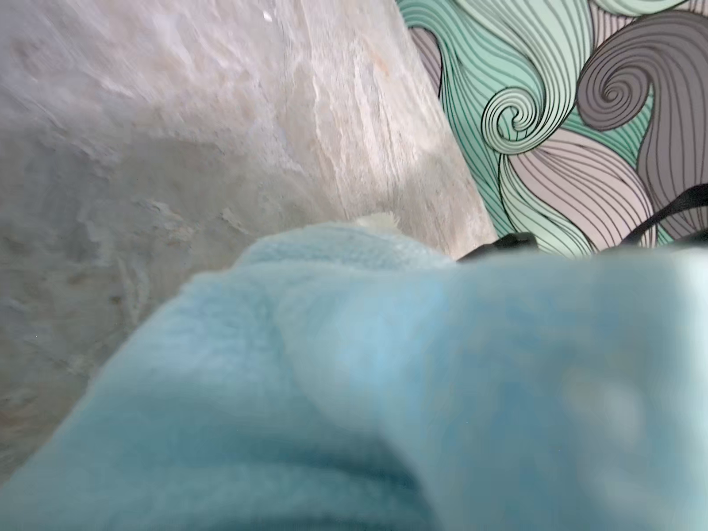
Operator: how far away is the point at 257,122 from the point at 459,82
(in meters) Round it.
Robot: 0.48 meters
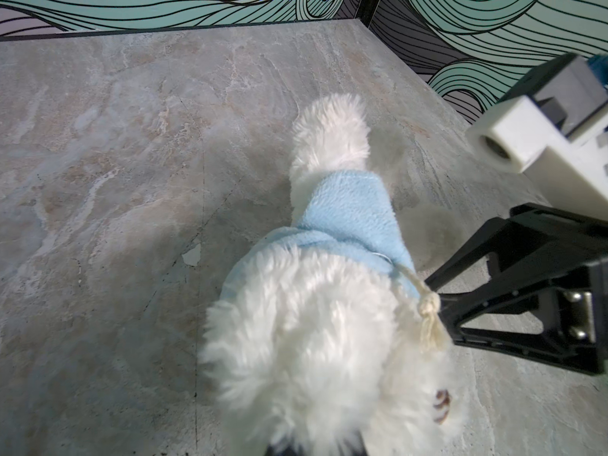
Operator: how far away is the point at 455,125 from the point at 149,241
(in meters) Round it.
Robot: 0.54 meters
